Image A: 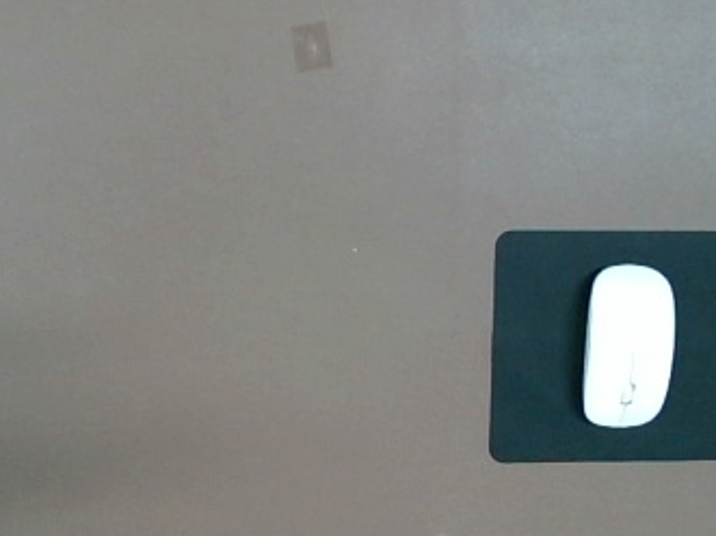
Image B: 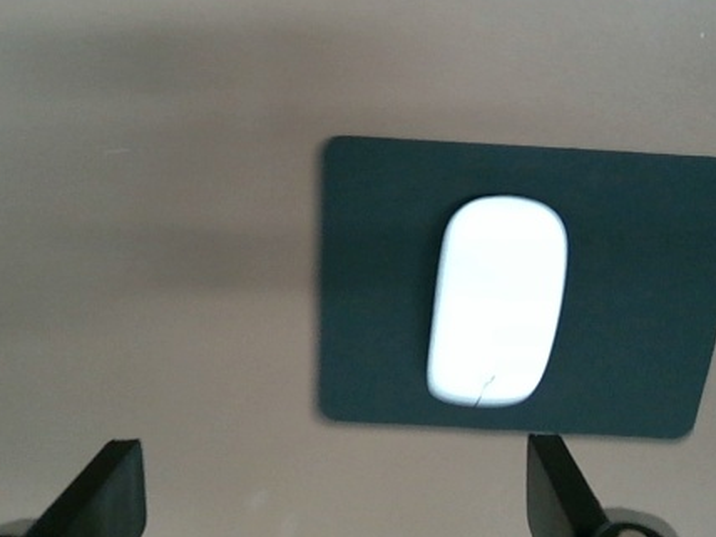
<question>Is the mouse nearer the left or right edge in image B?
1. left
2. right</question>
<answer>2. right</answer>
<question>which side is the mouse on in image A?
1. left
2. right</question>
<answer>2. right</answer>
